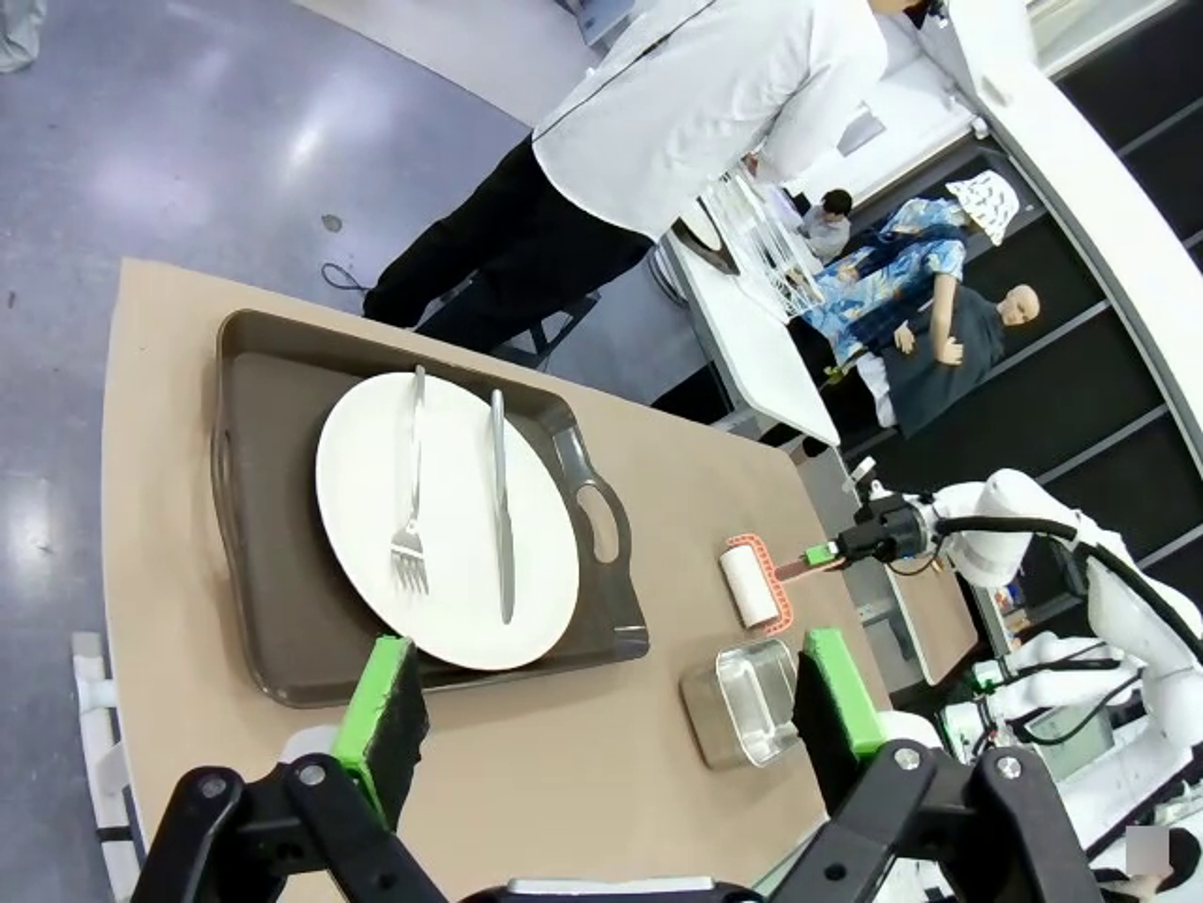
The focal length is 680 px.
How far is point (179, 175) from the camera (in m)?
1.323
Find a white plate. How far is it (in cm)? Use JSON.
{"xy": [453, 631], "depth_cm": 47.6}
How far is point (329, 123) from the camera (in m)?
1.867
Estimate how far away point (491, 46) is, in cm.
315.1
